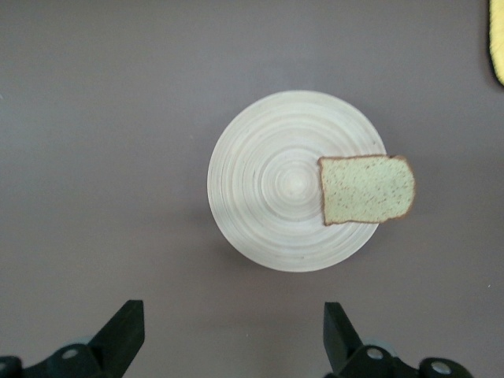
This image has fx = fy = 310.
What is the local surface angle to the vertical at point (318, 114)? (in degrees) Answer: 70 degrees
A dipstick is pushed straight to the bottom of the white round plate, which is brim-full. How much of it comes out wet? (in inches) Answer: 1.1 in
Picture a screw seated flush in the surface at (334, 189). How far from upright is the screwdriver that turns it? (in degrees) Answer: 19 degrees
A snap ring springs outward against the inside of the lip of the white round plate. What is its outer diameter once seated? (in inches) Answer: 10.9 in
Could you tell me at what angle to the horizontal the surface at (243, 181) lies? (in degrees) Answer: 13 degrees
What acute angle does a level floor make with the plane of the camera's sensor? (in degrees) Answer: 9 degrees
